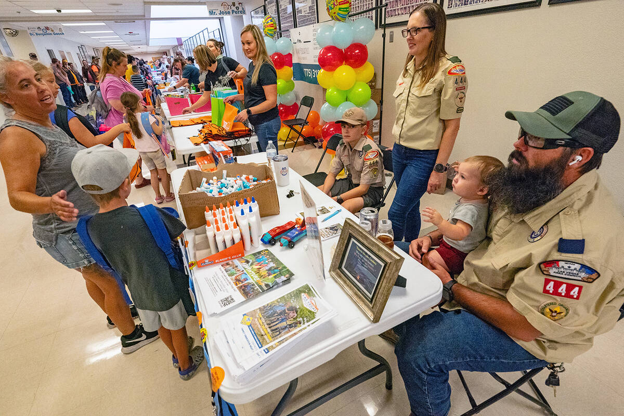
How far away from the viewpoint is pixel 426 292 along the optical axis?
1042 millimetres

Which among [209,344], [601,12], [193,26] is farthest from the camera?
[193,26]

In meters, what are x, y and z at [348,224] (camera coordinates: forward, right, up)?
(1.04, 0.13, -0.06)

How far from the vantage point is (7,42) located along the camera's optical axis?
10023 mm

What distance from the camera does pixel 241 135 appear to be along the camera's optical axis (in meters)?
2.94

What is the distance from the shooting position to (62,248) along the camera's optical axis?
1445 mm

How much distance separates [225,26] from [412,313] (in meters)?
11.5

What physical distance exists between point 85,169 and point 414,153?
1770 mm

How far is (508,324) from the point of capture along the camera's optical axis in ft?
3.44

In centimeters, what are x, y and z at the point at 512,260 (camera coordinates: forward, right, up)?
(103, 71, -18)

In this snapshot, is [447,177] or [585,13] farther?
[447,177]

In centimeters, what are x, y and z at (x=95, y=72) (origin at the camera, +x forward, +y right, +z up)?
(1303, -967, 607)

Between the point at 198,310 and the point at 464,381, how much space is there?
47.8 inches

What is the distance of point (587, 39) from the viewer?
204cm

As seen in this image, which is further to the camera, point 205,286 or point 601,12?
point 601,12

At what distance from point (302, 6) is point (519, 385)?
248 inches

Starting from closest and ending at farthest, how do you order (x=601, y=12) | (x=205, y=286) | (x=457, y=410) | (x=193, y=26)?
(x=205, y=286) < (x=457, y=410) < (x=601, y=12) < (x=193, y=26)

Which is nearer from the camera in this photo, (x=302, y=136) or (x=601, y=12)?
(x=601, y=12)

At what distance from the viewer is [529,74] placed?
243 centimetres

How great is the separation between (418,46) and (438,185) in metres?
0.84

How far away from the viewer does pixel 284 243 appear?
1.30m

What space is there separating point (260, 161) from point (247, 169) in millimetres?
625

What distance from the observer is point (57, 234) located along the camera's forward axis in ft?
4.64
